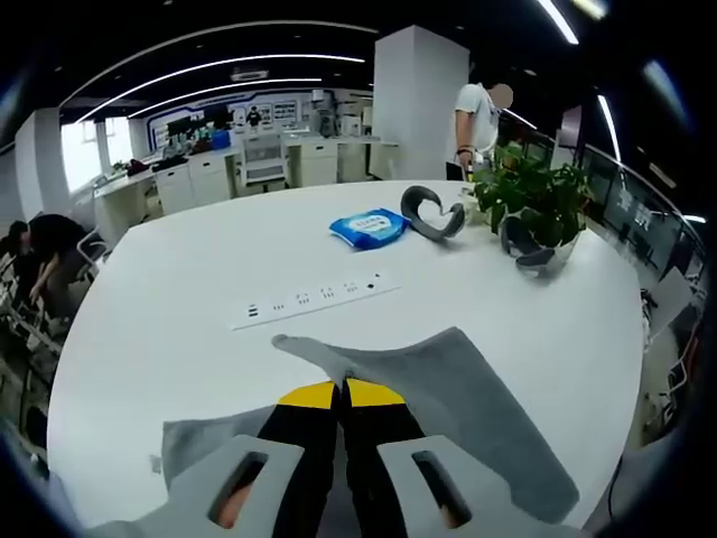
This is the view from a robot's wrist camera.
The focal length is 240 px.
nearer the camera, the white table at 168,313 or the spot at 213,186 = the white table at 168,313
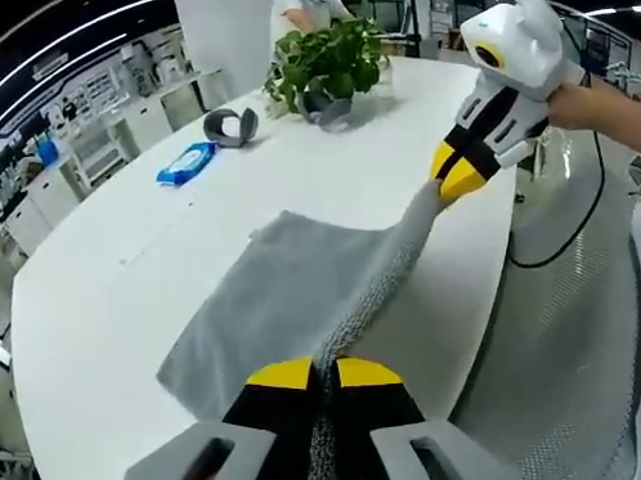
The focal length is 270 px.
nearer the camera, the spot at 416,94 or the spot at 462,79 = the spot at 416,94
